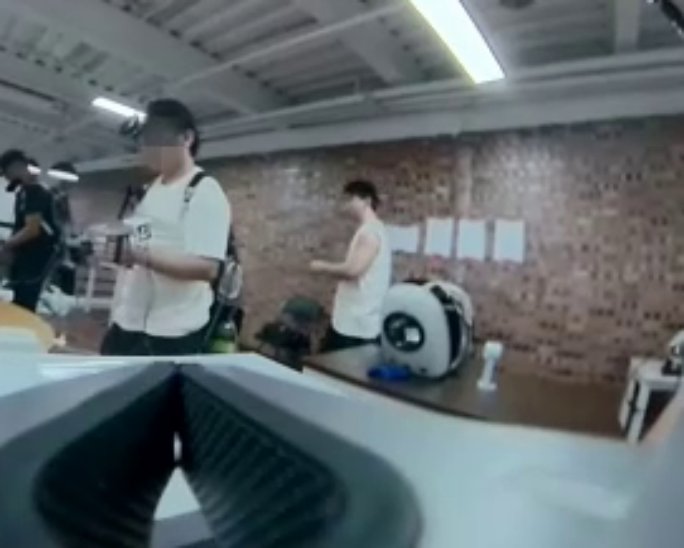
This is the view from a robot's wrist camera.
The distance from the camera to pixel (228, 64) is 2.52 m.
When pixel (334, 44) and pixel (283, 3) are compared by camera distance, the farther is pixel (334, 44).
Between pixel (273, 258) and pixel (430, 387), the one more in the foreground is pixel (430, 387).
